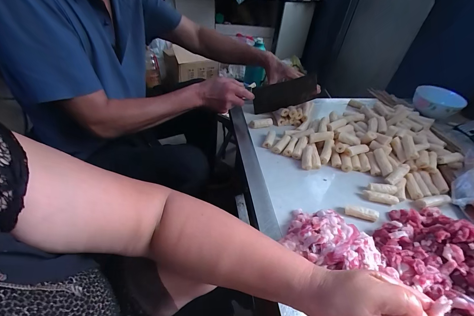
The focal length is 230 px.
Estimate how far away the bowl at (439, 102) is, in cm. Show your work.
Endpoints: (414, 92), (466, 105)
Real size ≈ 16.1 cm
Size in pixels = sqrt((466 - 414)^2 + (105 - 92)^2) = 54 px
Depth = focal length * real size / size in pixels = 230 * 16.1 / 54 = 68.6 cm
